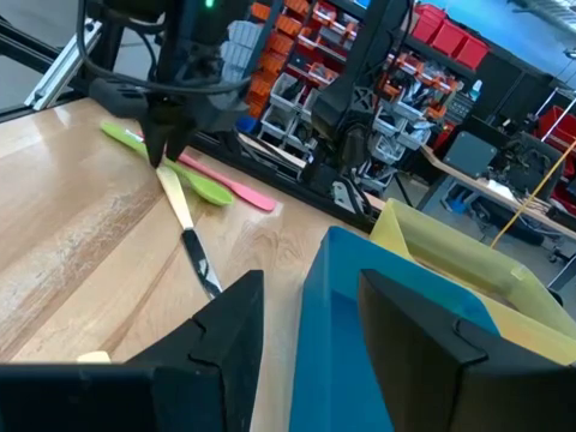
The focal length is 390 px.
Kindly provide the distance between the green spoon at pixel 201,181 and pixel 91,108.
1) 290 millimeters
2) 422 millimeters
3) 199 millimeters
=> 3)
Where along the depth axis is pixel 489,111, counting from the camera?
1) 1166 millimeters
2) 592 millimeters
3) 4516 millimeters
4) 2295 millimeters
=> 3)
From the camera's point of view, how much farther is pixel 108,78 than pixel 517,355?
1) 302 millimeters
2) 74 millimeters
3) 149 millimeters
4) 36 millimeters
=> 1)
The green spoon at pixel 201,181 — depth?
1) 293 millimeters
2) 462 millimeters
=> 2)
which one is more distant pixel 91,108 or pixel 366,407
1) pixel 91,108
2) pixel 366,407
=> 1)
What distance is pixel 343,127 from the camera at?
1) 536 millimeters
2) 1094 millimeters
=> 1)
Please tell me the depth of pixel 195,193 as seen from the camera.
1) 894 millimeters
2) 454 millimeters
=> 2)
